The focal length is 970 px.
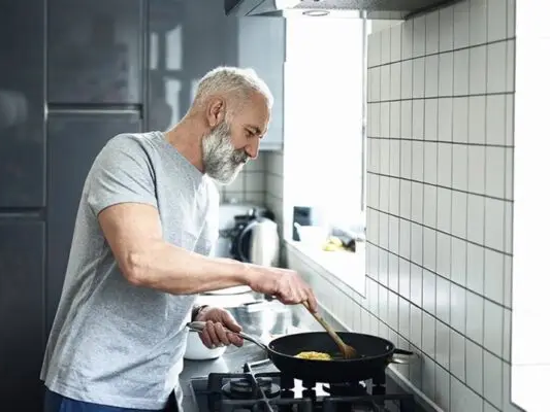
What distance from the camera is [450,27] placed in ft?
6.37

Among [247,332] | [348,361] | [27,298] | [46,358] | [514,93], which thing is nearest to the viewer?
[514,93]

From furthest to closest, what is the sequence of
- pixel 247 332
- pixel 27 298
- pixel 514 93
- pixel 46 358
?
pixel 27 298 > pixel 247 332 > pixel 46 358 > pixel 514 93

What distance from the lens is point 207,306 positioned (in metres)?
2.51

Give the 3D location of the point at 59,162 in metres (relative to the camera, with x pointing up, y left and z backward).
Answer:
(0.16, 0.80, -3.64)

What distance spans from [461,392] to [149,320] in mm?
719

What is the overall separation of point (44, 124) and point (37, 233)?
410 millimetres

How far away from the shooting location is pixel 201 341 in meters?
2.52

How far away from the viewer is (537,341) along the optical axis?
167cm

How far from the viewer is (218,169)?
2.24m

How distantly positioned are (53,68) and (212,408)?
1.88m

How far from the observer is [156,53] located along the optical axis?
145 inches

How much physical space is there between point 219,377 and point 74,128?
1639mm

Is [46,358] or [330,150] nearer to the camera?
[46,358]

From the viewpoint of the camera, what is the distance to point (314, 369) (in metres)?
2.04

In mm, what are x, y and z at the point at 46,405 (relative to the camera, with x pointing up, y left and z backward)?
(-471, 538, -2298)

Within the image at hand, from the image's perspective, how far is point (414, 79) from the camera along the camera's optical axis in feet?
7.14

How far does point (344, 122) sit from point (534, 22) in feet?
7.14

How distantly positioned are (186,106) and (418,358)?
1829 mm

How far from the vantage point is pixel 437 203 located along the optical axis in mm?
2031

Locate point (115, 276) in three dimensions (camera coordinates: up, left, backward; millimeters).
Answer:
(-158, 357, -2174)

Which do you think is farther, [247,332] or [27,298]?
[27,298]

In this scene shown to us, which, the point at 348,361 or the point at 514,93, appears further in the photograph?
the point at 348,361
